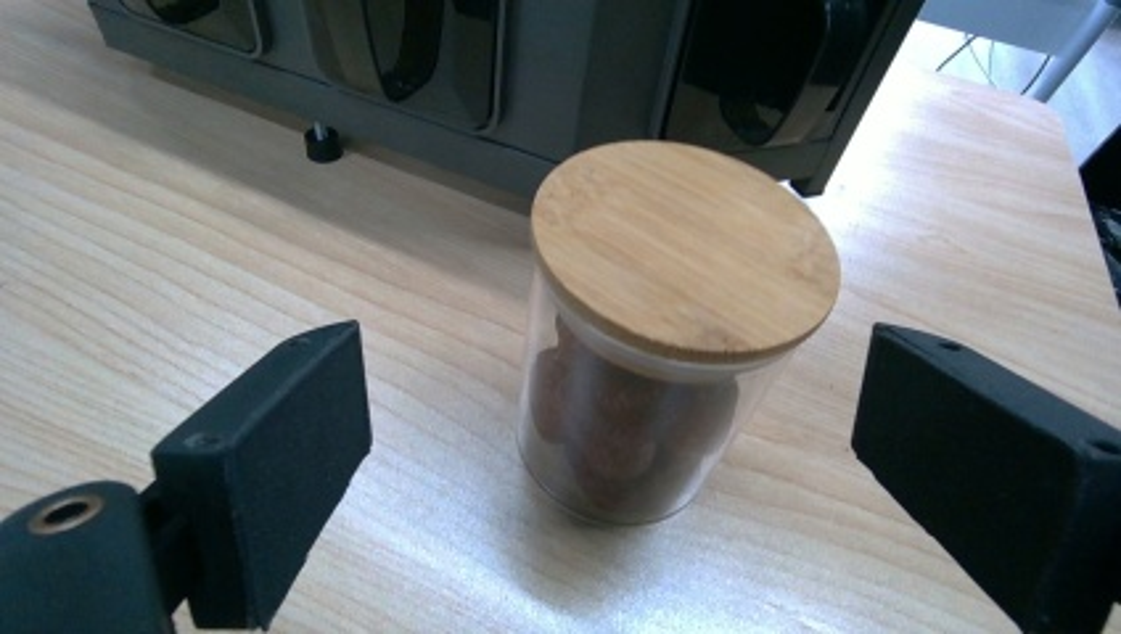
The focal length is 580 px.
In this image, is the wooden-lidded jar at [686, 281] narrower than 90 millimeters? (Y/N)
Y
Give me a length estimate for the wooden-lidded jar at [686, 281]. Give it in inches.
around 4.1 inches
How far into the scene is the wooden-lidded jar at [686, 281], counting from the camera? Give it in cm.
around 11.4 centimeters
